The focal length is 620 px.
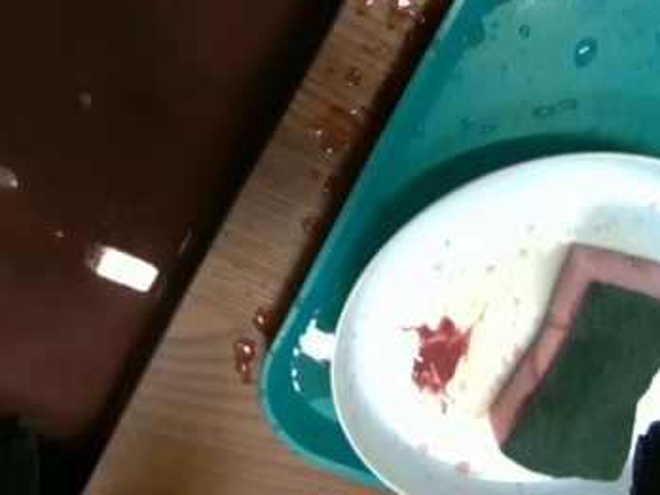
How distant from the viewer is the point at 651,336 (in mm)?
232

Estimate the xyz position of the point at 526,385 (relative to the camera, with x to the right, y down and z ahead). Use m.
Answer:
(0.084, 0.059, 0.264)

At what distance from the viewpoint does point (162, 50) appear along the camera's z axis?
0.217 meters

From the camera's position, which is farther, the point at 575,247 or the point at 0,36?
the point at 575,247

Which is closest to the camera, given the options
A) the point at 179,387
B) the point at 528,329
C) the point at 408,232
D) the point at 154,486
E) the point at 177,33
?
the point at 177,33

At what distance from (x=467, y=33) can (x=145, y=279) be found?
0.160 meters

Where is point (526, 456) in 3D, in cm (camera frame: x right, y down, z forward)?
(8.2, 8.7, 25.9)

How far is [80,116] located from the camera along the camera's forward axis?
0.749 ft

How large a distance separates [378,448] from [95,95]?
0.192 m

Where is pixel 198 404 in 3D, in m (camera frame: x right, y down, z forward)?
(-0.063, 0.074, 0.295)

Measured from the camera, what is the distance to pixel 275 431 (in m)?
0.277

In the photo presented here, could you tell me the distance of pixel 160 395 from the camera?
11.52 inches

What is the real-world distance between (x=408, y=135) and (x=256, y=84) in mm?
59

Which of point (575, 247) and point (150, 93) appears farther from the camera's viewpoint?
point (575, 247)

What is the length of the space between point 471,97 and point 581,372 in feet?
0.380

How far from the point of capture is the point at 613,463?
26.0 centimetres

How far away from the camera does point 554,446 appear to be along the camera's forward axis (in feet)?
0.836

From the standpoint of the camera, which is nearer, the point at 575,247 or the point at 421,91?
the point at 421,91

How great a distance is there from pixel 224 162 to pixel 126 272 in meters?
0.066

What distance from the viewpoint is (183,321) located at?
0.273 m

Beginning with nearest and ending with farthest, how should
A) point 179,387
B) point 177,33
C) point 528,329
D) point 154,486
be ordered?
point 177,33 < point 528,329 < point 179,387 < point 154,486

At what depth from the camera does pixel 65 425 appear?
294mm

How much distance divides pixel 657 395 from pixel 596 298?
0.286 ft
